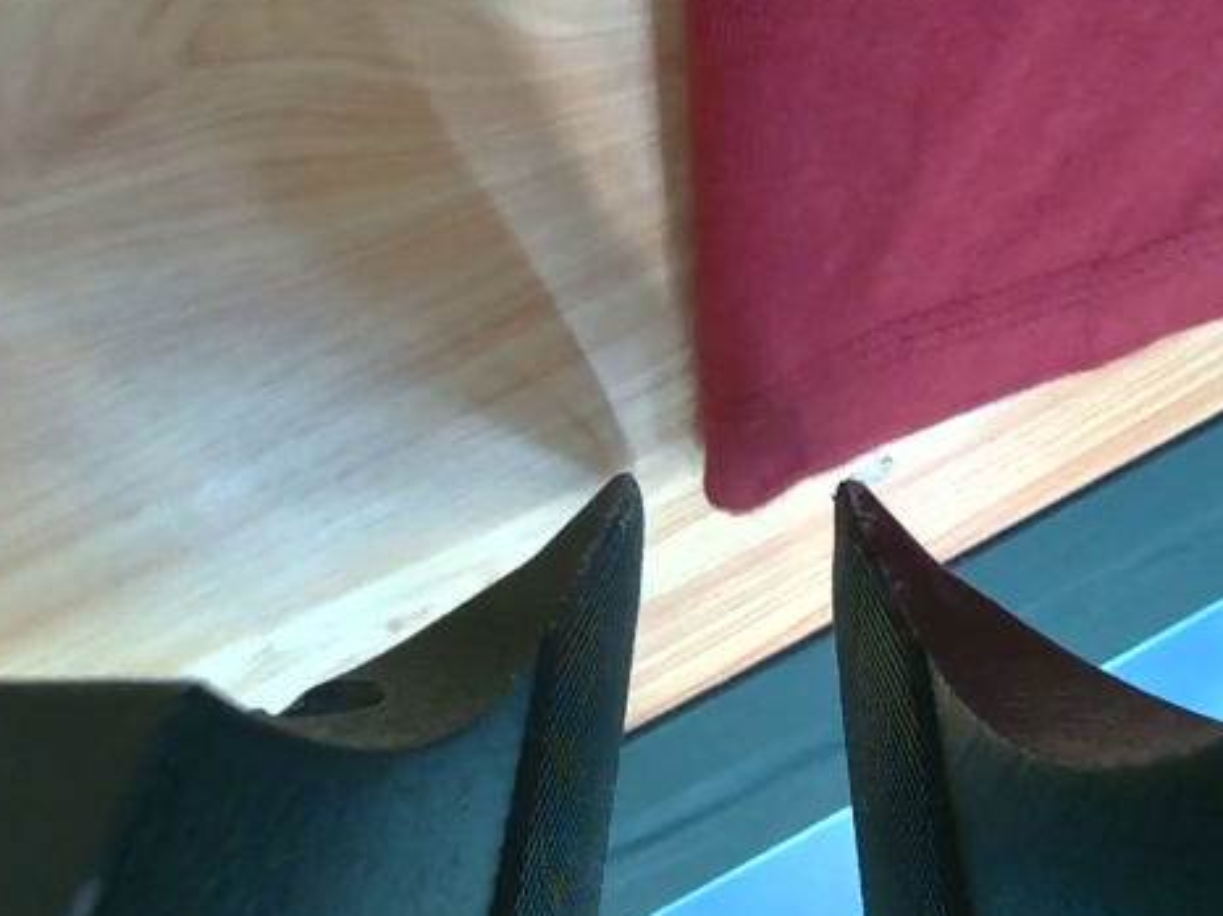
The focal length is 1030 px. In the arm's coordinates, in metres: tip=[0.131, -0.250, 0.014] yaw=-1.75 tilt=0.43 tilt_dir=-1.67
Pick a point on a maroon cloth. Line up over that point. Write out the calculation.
Maroon cloth: pixel (1100, 32)
Where the gripper would land: (715, 472)
Offset right in the image ~ 0.051 m
Offset up in the image ~ 0.060 m
Image right, in the arm's axes = (cos(yaw), sin(yaw)) = (cos(-1.75), sin(-1.75)) = (-0.178, -0.984)
Image up, in the arm's axes = (-sin(yaw), cos(yaw)) = (0.984, -0.178)
Move = offset right * image right + offset up * image up = 0.051 * (-0.178, -0.984) + 0.060 * (0.984, -0.178) = (0.050, -0.061) m
New position = tip + move = (0.131, -0.250) + (0.050, -0.061) = (0.181, -0.311) m
Distance to move = sqrt(0.050**2 + (-0.061)**2) = 0.079 m
Lined up before moving (within 0.02 m)? 0.079 >= 0.02, so no
